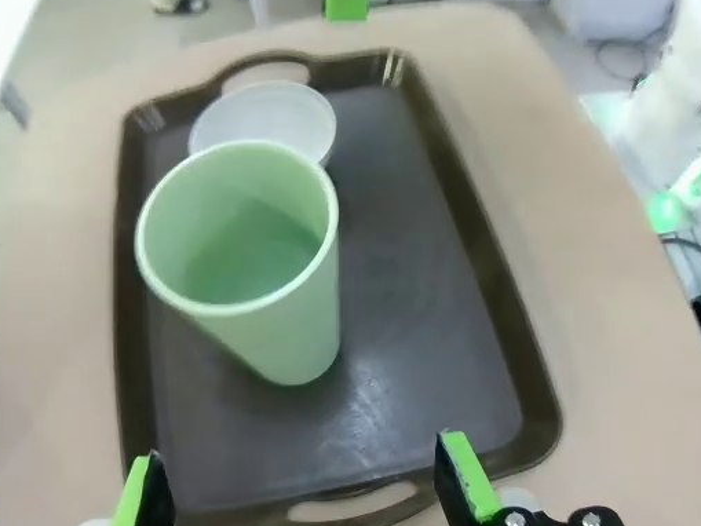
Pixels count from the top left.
**Question:** Verify: point (424, 32) has smaller depth from the camera than the dark glossy tray @ (437, 263). Write 1 for yes and 0 for no.
**Answer:** 0

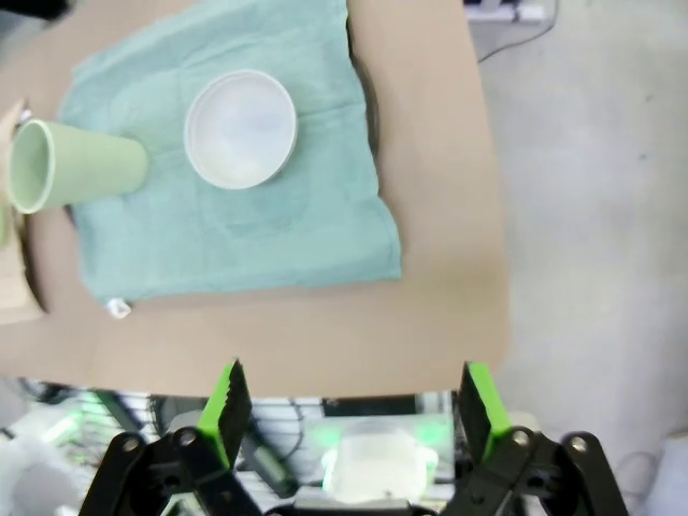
**Question:** Verify: point (459, 462) has smaller depth from the camera than the white bowl @ (242, 129). Write 1 for yes and 0 for no.
**Answer:** 0

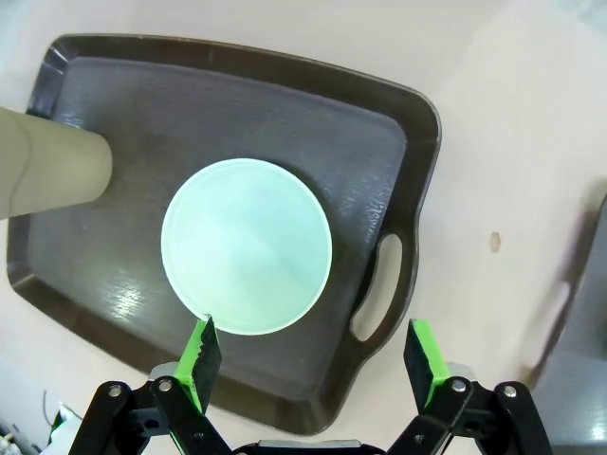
**Question:** Verify: point (177, 323) has smaller depth from the camera than point (443, 40). Write 1 for yes and 0 for no.
**Answer:** 0

